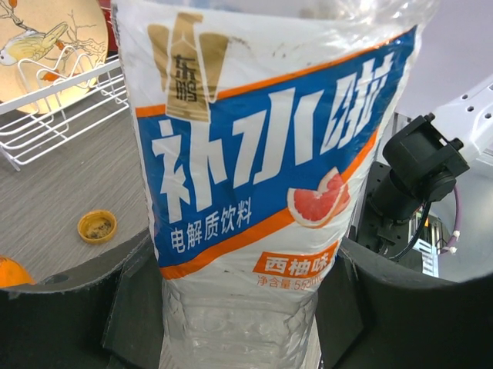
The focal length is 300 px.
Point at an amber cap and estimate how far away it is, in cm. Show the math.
Position in the image: (97, 226)
Endpoints: (78, 227), (116, 227)
Apparent size = 116 - 78 = 38 px
Actual size: about 4.1 cm
Depth = focal length * actual size / apparent size = 300 * 4.1 / 38 = 32.4 cm
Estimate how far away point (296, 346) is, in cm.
10.4
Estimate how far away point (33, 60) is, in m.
0.40
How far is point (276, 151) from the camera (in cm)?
6.2
